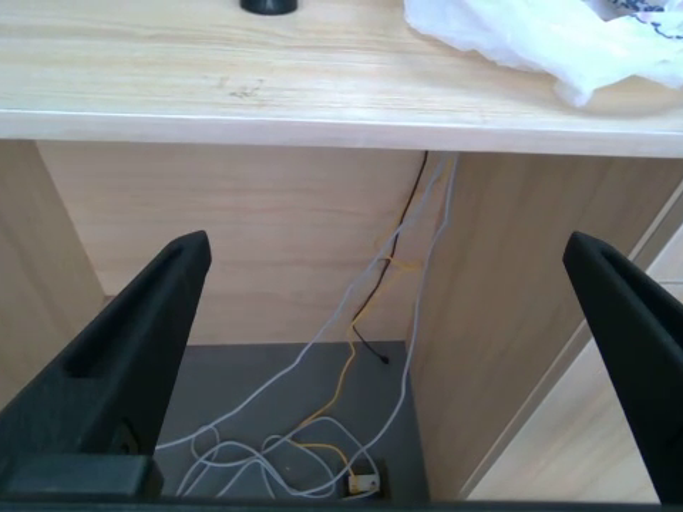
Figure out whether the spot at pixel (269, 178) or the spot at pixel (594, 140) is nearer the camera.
The spot at pixel (594, 140).
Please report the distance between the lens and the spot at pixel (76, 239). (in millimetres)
961 mm.
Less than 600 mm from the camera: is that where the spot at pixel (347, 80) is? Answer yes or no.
Yes.
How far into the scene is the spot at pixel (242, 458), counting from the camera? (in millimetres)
1089 mm.
